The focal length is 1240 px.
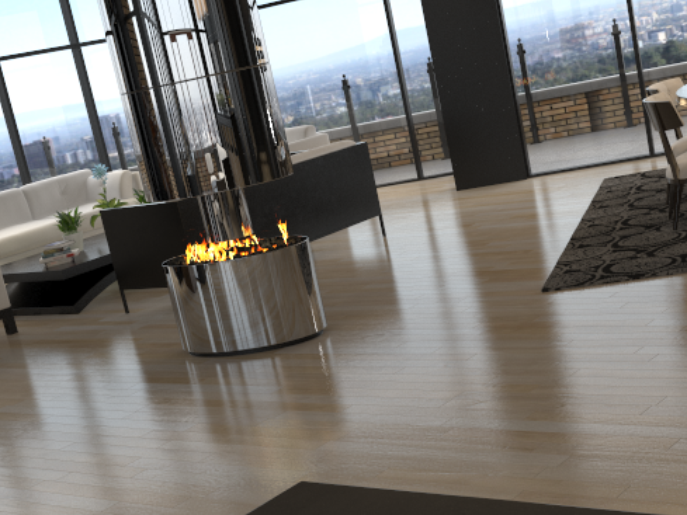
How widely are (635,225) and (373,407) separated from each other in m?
3.30

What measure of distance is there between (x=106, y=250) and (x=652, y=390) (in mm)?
5805

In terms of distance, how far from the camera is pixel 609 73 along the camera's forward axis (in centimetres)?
1089

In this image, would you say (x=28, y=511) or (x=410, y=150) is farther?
(x=410, y=150)

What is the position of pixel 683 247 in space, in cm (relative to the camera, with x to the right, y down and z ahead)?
(190, -5, 698)

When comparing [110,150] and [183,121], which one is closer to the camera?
[183,121]

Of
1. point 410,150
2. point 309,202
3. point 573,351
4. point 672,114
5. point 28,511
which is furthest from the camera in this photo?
point 410,150

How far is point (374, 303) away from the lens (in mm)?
7321

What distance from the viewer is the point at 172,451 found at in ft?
17.2

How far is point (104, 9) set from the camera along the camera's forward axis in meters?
6.62

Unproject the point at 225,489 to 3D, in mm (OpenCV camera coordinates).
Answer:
(-443, 871, 4609)

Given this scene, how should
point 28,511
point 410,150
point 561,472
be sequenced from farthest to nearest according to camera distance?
1. point 410,150
2. point 28,511
3. point 561,472

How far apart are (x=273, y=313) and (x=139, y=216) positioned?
6.83 feet

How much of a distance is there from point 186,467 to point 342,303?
2.69 m

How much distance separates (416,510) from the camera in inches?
45.7

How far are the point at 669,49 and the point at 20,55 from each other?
599cm

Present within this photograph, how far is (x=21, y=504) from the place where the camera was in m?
4.94

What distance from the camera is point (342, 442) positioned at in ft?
16.0

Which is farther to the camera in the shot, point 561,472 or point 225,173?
point 225,173

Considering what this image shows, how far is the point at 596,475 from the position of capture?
3.99 metres

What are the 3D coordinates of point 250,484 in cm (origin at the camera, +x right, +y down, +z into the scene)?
(-35, 85, 459)

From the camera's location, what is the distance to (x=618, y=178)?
9953mm

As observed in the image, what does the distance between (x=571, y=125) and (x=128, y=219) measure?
14.6 ft
